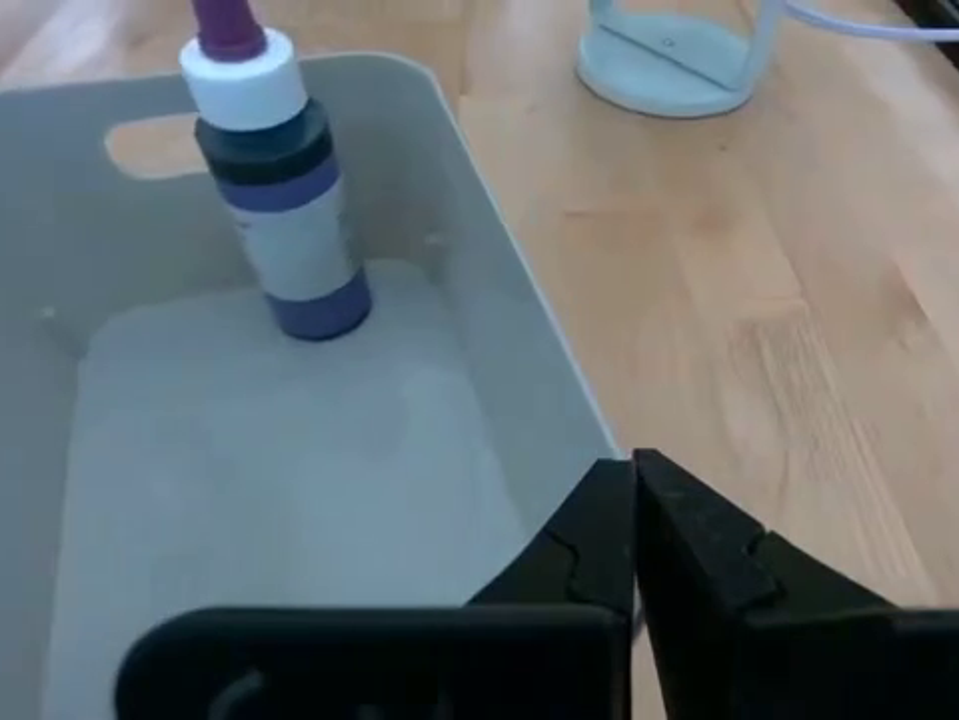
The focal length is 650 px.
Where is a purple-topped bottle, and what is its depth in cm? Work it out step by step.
Location: (266, 141)
Edge pixels: (221, 187), (329, 141)
Span in the image = √((329 - 221)² + (187 - 141)²) = 117 px
True span ≈ 3.3 cm
Depth = focal length × true span / span in the image = 650 × 3.3 / 117 = 18.3 cm
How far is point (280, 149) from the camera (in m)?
0.18
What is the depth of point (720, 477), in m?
0.21
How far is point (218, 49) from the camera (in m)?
0.16
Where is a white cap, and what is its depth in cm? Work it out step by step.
Location: (248, 93)
Edge pixels: (190, 89), (301, 74)
Span in the image = √((301 - 190)² + (89 - 74)²) = 112 px
True span ≈ 2.8 cm
Depth = focal length × true span / span in the image = 650 × 2.8 / 112 = 16.2 cm
